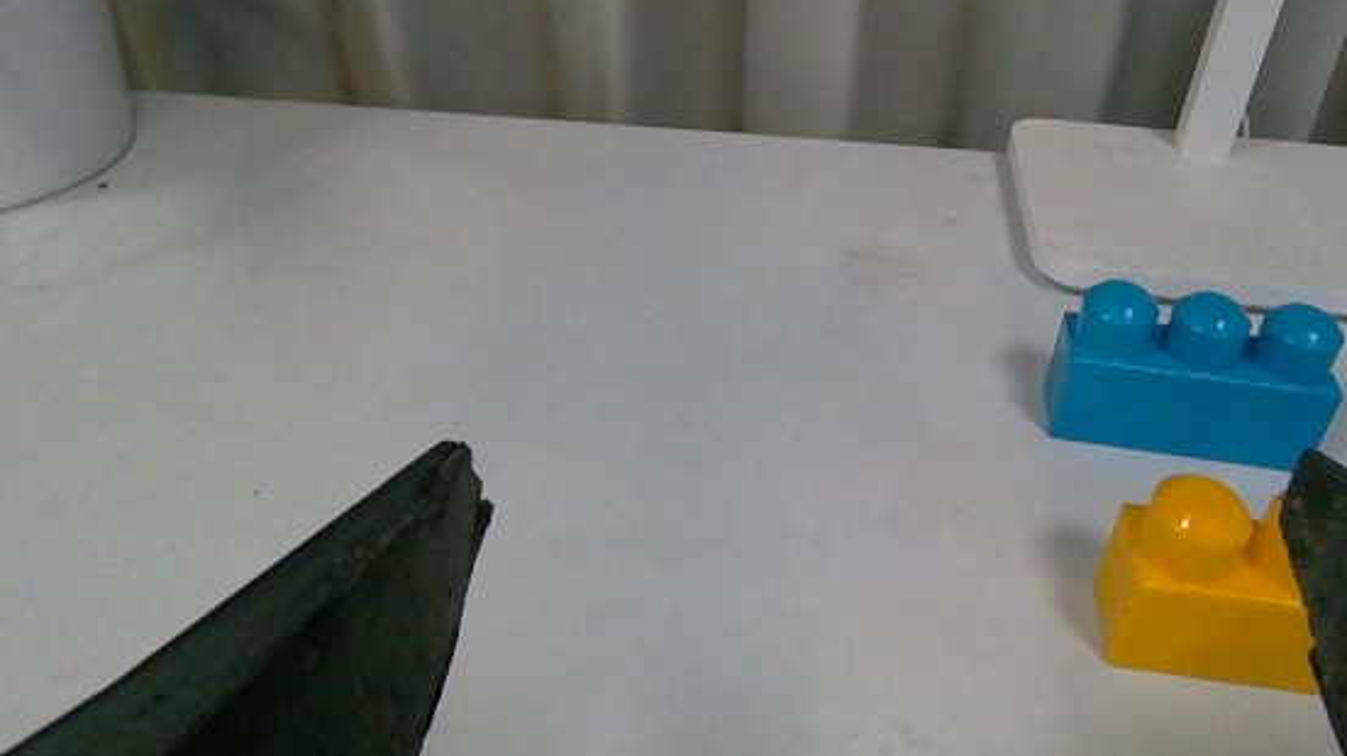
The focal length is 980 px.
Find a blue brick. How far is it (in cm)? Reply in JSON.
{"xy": [1189, 384], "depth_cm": 34.4}
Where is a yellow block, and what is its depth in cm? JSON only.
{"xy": [1196, 584], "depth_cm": 26.4}
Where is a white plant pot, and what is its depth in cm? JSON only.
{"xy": [67, 125], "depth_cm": 47.3}
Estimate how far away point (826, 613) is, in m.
0.297
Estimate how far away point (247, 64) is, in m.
0.633
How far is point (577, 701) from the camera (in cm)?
26.8
